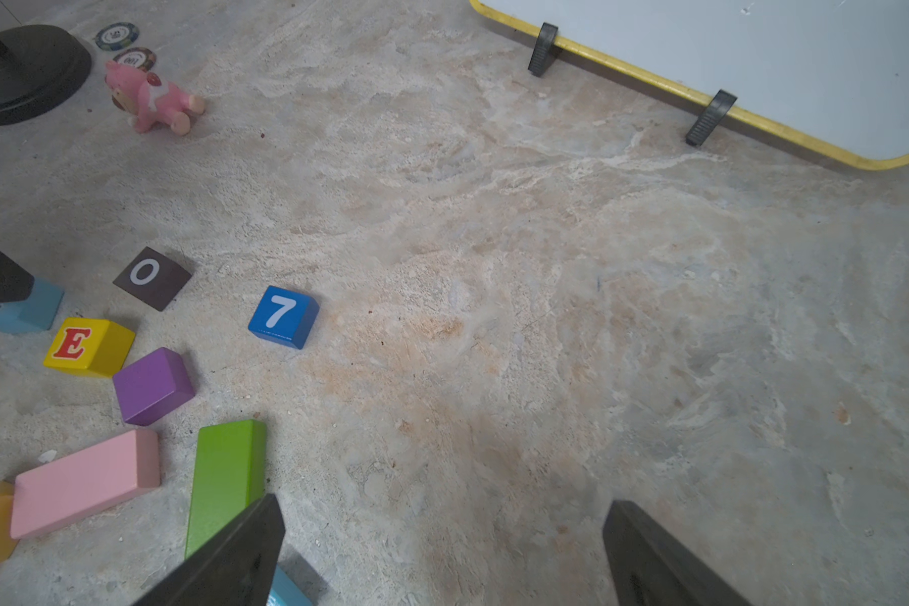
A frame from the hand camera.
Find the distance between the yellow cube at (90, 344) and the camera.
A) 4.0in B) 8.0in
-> B
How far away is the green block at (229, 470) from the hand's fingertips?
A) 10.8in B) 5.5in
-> B
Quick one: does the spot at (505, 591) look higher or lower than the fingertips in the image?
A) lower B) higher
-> A
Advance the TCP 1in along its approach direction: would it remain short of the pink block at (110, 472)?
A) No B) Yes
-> B
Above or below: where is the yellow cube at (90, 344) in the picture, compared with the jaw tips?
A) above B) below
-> A
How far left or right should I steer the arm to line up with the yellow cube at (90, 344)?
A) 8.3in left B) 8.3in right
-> A
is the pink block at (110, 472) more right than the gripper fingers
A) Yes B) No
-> B
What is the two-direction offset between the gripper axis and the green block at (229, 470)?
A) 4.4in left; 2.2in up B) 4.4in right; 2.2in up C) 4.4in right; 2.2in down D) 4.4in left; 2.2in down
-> D
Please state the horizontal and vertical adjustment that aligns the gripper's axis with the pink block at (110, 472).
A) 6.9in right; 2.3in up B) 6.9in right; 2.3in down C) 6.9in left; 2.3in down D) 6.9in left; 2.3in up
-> C
